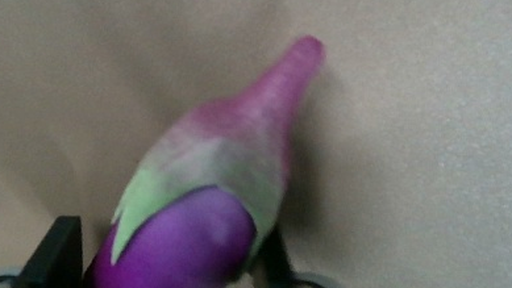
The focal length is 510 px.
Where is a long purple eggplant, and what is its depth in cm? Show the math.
Position in the image: (198, 211)
Edges: (130, 183), (255, 251)
Span in the image = √((255 - 130)² + (251 - 183)²) = 142 px
Actual span ≈ 3.5 cm
Distance = focal length × actual span / span in the image = 510 × 3.5 / 142 = 12.6 cm
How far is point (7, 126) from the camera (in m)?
0.165
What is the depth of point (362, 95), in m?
0.135
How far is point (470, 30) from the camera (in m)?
0.126
